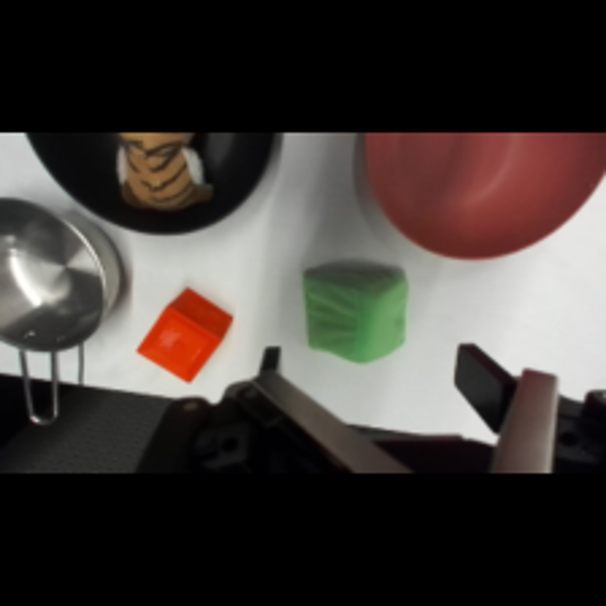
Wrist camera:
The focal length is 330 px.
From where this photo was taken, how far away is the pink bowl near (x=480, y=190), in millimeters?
I'd say 286 millimeters.

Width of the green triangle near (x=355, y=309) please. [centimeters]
Approximately 9.3 centimeters.

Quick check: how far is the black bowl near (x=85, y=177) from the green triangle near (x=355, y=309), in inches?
I get 9.4 inches.

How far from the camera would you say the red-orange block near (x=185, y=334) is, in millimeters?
Roughly 289 millimeters.

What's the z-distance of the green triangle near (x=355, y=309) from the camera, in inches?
Roughly 11.3 inches from the viewpoint.

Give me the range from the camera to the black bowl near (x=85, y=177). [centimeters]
Somewhere near 24.9 centimeters.

